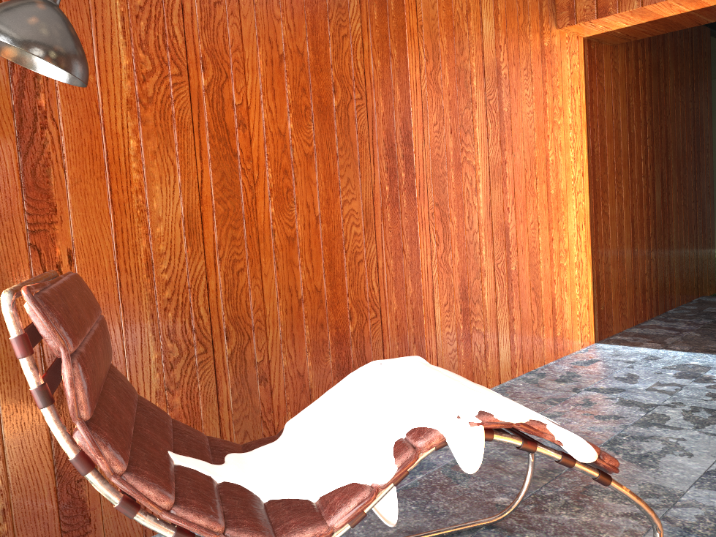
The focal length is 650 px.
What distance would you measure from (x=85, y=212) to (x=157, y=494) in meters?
1.03

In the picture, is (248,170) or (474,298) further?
(474,298)

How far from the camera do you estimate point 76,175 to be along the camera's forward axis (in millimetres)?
1853

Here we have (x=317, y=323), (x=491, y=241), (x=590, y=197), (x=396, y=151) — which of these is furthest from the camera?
(x=590, y=197)

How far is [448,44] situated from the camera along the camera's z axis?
121 inches

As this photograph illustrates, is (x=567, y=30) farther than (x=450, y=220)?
Yes

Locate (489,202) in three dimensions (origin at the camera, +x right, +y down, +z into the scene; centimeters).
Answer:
(68, -34, 335)

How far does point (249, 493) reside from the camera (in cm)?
137

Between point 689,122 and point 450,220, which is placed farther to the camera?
point 689,122

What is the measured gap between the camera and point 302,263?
2.46 meters

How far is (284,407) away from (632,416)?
4.99ft

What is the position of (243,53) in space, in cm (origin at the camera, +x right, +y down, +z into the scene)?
(-40, -75, 225)

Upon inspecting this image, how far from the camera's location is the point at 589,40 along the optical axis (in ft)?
13.5

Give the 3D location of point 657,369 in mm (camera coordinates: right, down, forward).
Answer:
(1630, 547, 3523)

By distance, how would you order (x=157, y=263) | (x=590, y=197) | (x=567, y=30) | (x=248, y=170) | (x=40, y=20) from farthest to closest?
(x=590, y=197), (x=567, y=30), (x=248, y=170), (x=157, y=263), (x=40, y=20)

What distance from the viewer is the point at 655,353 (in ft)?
12.7

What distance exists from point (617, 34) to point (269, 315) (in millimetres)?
3040

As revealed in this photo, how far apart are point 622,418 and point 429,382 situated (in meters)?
1.61

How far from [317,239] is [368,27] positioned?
3.05 feet

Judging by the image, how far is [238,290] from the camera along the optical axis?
2.25 meters

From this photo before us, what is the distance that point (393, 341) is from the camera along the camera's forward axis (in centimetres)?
283

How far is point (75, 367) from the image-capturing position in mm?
1073

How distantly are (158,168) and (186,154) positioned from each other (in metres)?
0.11
